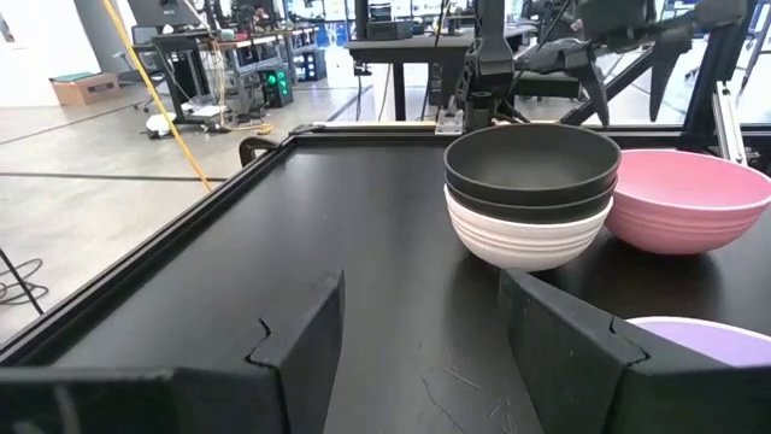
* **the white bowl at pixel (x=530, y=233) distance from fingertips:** 215 millimetres.
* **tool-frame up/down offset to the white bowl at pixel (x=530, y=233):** Down: 56 millimetres.
